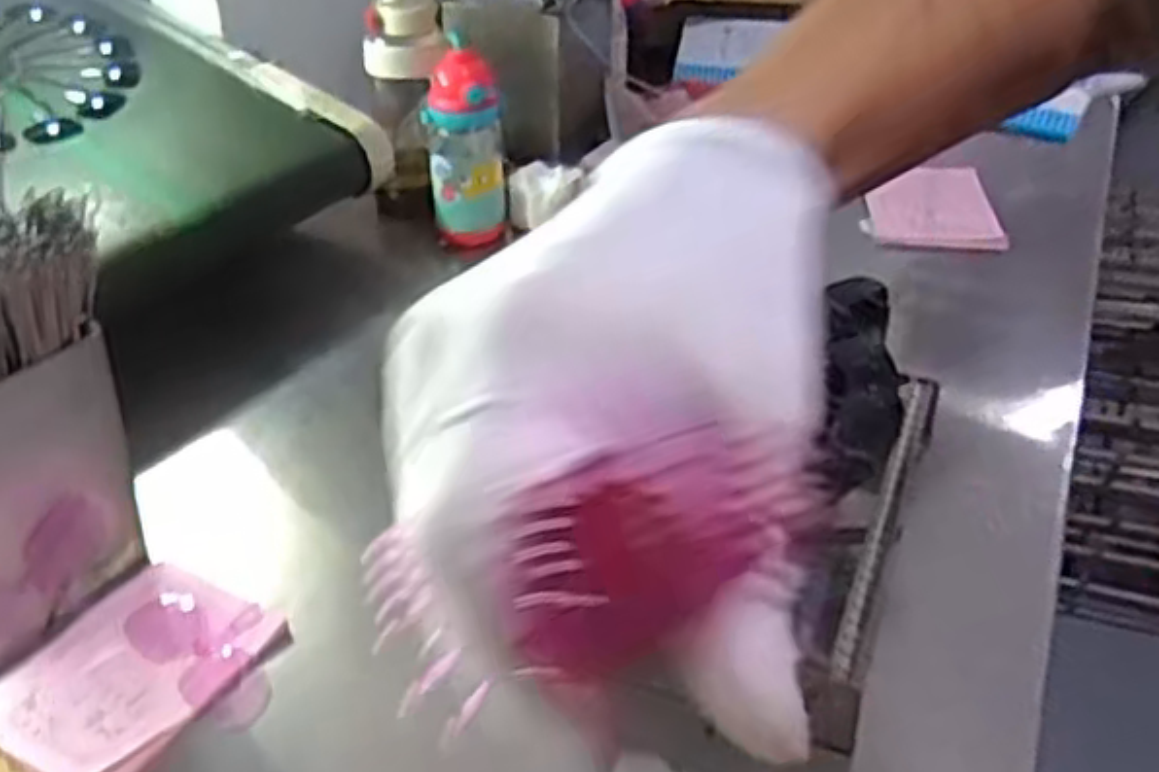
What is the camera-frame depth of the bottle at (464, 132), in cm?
121.4
